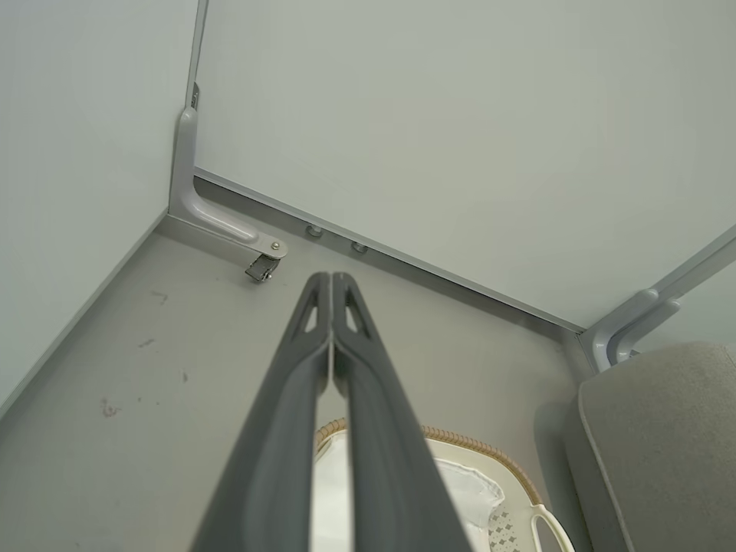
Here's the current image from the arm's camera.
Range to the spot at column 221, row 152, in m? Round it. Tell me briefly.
0.64 m.
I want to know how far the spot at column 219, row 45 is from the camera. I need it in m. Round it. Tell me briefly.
0.52 m, roughly.
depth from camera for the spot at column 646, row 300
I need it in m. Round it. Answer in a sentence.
It's 0.82 m away.
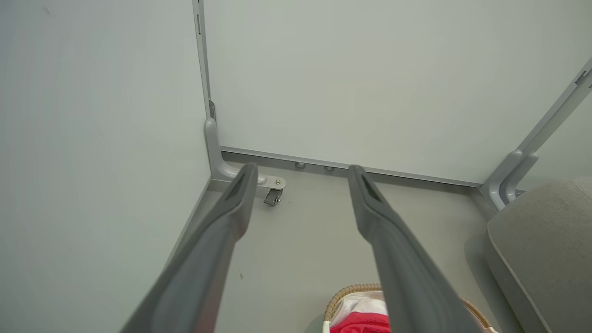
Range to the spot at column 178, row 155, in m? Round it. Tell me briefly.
0.42 m.
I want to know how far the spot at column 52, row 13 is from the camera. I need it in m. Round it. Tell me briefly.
0.16 m, roughly.
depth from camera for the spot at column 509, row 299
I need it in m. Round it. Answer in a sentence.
It's 0.50 m away.
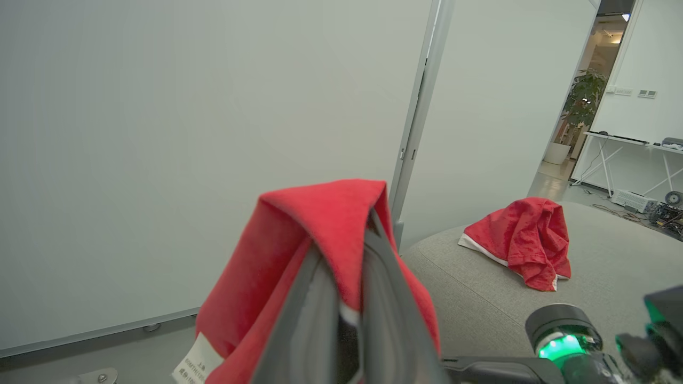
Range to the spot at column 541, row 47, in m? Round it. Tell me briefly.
1.00 m.
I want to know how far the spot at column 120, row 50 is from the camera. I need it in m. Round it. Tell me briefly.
0.40 m, roughly.
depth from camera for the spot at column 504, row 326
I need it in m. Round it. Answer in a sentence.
It's 0.42 m away.
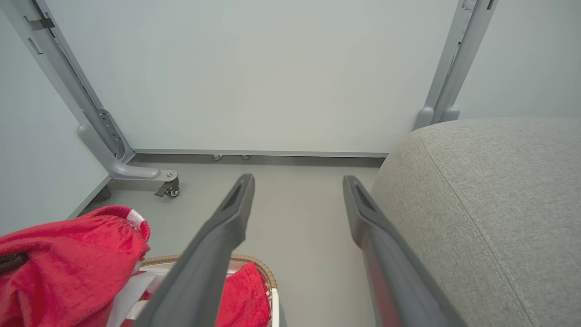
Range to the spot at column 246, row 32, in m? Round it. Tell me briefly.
0.52 m.
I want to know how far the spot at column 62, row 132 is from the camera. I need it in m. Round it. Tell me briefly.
0.53 m, roughly.
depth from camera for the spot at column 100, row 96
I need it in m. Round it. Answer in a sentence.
It's 0.65 m away.
